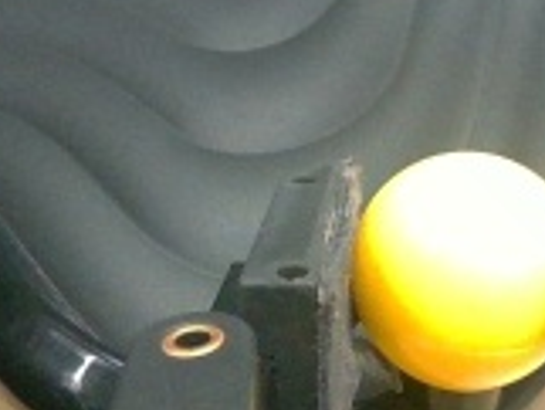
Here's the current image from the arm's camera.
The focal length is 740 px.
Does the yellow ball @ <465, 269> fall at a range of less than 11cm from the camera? yes
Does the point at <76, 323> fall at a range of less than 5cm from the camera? no
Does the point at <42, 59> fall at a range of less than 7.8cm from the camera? no
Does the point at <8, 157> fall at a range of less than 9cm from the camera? no
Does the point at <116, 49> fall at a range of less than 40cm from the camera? yes
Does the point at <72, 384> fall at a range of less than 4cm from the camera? no
